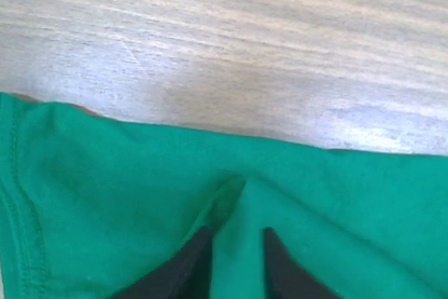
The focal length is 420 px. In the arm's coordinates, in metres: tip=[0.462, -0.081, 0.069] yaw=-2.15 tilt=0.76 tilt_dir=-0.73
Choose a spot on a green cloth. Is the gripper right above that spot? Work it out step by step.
Green cloth: pixel (93, 200)
Going straight down, the gripper lands at: (225, 206)
Offset right in the picture ≈ -0.060 m
Offset up in the picture ≈ 0.005 m
Picture right, in the arm's axes = (cos(yaw), sin(yaw)) = (cos(-2.15), sin(-2.15)) = (-0.547, -0.837)
Picture up, in the arm's axes = (-sin(yaw), cos(yaw)) = (0.837, -0.547)
Move = offset right · picture right + offset up · picture up = -0.060 · (-0.547, -0.837) + 0.005 · (0.837, -0.547) = (0.037, 0.047) m
Goal = tip + move = (0.462, -0.081) + (0.037, 0.047) = (0.499, -0.034) m
Length of the move = √(0.037² + 0.047²) = 0.060 m
Lined up (within 0.02 m)? 0.060 ≥ 0.02, so no
